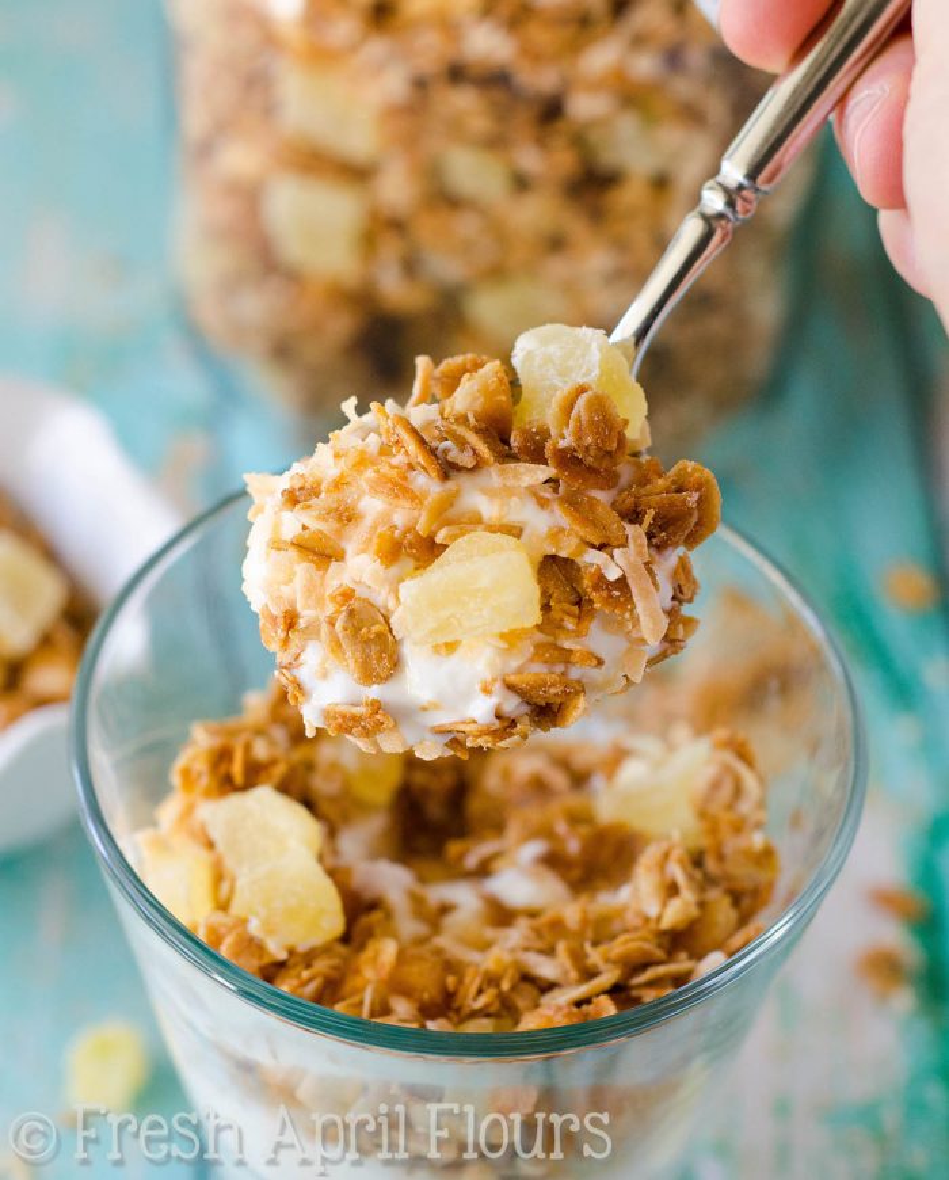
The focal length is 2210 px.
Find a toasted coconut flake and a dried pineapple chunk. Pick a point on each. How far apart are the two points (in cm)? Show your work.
Toasted coconut flake: pixel (643, 596), depth ≈ 24.1 cm
Dried pineapple chunk: pixel (471, 593), depth ≈ 23.8 cm
Offset across the image ≈ 1.9 cm
Depth offset = 24.1 - 23.8 = 0.3 cm
Straight-line distance = √(offset across the image² + depth offset²) = √(1.9² + 0.3²) = 1.9 cm
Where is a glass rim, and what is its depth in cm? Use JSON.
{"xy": [439, 1038], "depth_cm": 23.5}
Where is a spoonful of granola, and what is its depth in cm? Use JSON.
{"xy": [480, 552], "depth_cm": 23.9}
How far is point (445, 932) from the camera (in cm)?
27.6
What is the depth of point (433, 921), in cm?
27.8
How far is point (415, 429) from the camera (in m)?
0.246
